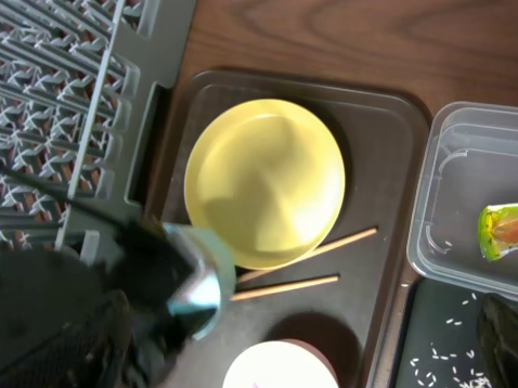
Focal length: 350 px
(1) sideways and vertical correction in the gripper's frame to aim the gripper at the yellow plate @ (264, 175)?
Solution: It's 4.1 cm left and 7.6 cm down in the gripper's frame.
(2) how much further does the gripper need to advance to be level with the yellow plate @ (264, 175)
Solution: 30.1 cm forward.
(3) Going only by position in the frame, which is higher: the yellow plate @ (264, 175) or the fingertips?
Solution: In the frame, the yellow plate @ (264, 175) appears higher than the fingertips.
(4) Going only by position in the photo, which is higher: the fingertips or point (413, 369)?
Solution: The fingertips are higher in the photo.
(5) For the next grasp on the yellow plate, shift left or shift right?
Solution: Hmm, left.
